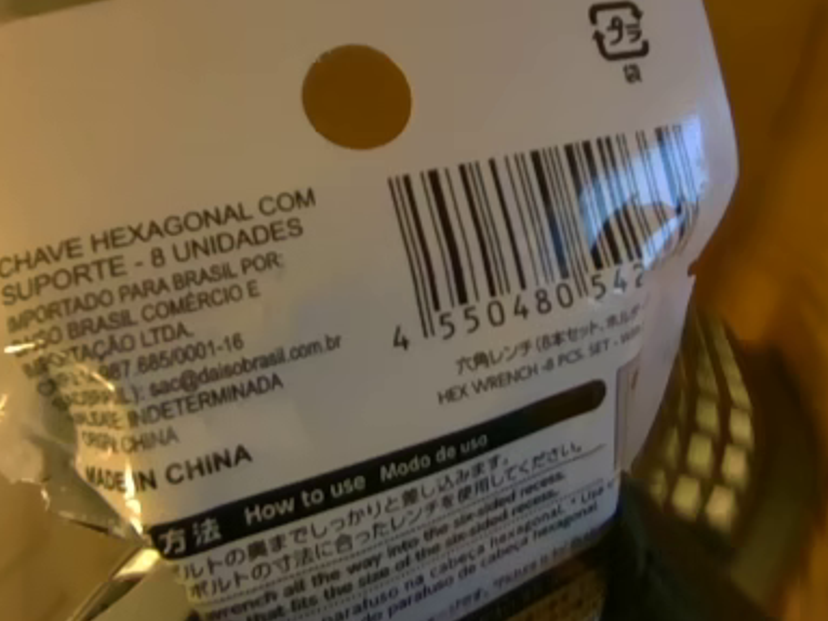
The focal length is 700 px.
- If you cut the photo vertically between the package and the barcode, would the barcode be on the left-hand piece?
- no
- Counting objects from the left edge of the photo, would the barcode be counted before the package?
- no
